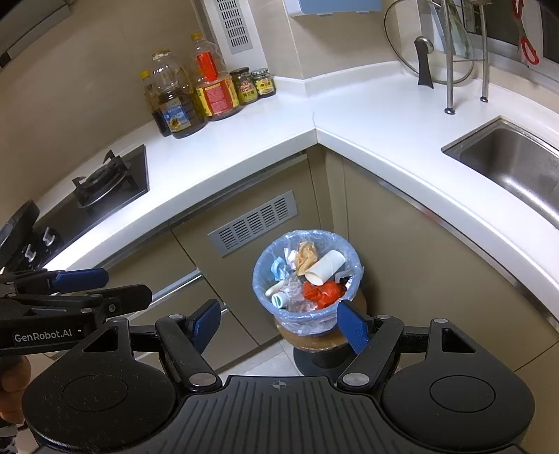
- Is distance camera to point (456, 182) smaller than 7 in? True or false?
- False.
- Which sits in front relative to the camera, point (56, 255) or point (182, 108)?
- When point (56, 255) and point (182, 108) are compared by distance to the camera, the closer is point (56, 255).
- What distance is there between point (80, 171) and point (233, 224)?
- The Euclidean distance from point (80, 171) to point (233, 224) measures 26.9 in.
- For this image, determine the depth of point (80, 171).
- Judging by eye, point (80, 171) is 29.3 in from the camera.
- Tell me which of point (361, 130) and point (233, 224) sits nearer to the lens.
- Between point (361, 130) and point (233, 224), the lens is nearest to point (361, 130).
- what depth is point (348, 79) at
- The depth of point (348, 79) is 28.0 in.
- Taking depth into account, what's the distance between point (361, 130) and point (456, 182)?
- The straight-line distance between point (361, 130) and point (456, 182) is 9.5 in.
